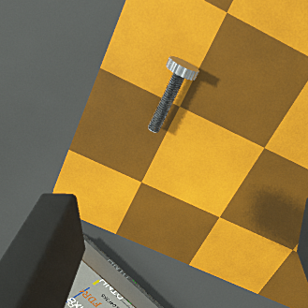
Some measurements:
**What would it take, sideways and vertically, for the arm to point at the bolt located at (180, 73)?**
0.5 cm left / 2.8 cm up

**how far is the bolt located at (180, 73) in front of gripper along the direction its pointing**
6.3 cm

